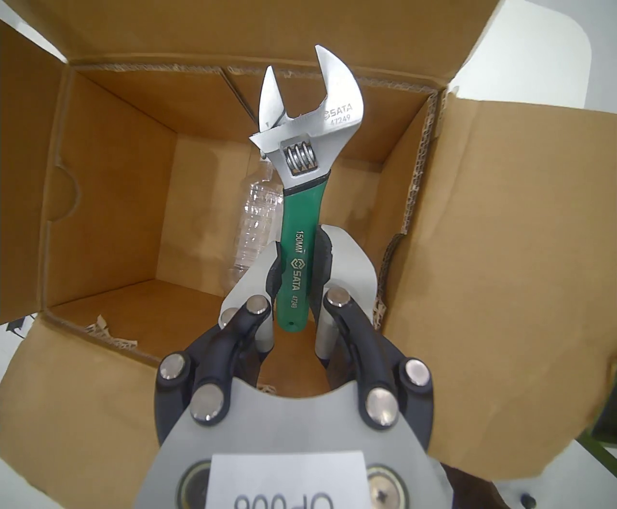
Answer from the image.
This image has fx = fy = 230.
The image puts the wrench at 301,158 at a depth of 10.7 cm.
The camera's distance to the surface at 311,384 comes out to 19.4 cm.
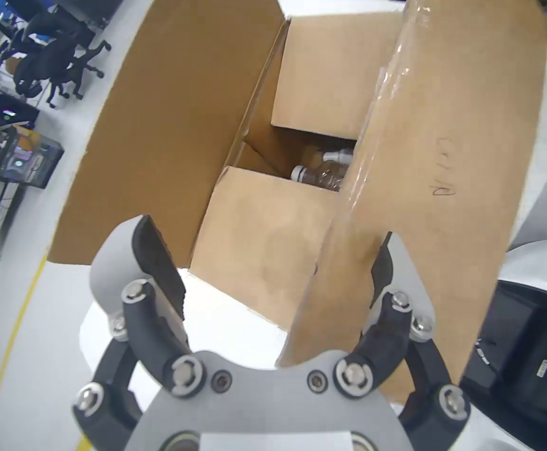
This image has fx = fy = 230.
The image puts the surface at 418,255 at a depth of 13.3 cm.
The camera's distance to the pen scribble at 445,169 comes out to 13.3 cm.
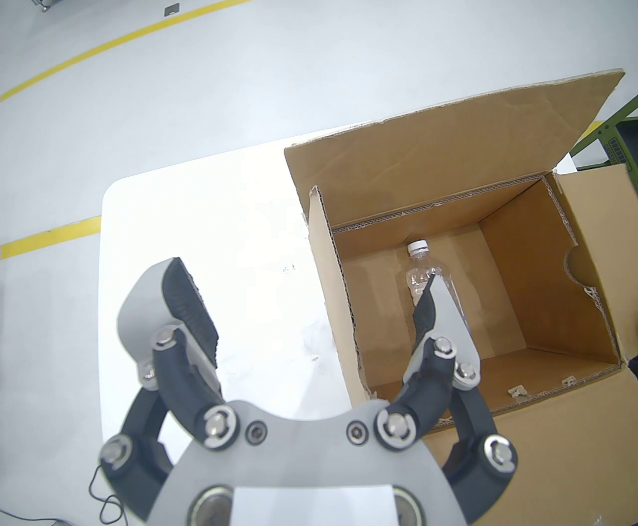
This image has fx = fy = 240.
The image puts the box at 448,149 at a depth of 21.1 cm.
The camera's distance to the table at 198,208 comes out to 49.4 cm.
